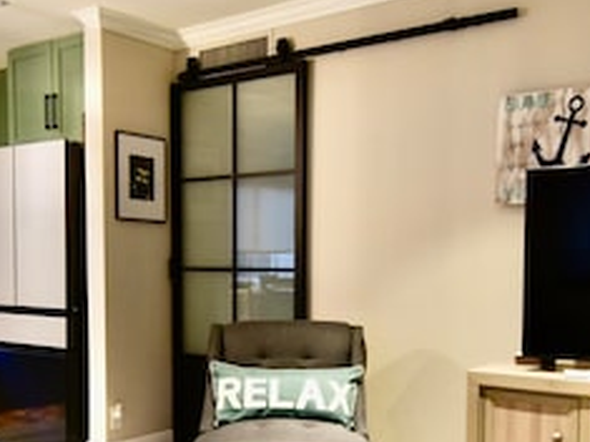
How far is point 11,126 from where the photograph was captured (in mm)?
5491

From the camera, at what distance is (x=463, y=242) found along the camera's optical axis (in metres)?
4.07

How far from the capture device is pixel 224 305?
16.5 feet

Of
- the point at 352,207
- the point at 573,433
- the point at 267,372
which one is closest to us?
the point at 573,433

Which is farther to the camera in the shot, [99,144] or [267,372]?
[99,144]

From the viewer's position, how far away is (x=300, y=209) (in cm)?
466

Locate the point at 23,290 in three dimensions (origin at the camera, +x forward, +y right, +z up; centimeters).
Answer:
(502, -160, -41)

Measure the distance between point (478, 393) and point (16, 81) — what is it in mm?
3628

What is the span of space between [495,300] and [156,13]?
8.03 feet

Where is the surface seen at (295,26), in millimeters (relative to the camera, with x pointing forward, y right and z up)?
(4811, -6, 1020)

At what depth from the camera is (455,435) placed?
4.04m

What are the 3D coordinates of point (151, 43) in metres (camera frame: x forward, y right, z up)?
(5.19, -0.84, 1.01)

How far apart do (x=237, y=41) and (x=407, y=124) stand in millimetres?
1266

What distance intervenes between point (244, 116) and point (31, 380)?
1.97 meters

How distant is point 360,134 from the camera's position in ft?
14.8

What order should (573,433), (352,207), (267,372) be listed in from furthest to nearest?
(352,207) > (267,372) > (573,433)

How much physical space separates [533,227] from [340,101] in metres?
1.44

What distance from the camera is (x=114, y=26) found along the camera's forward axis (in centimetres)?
494

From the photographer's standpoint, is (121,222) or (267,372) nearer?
(267,372)

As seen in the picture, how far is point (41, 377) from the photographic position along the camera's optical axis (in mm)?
4884

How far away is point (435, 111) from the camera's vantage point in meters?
4.23

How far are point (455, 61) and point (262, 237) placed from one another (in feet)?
4.67

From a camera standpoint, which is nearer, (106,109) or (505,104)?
(505,104)
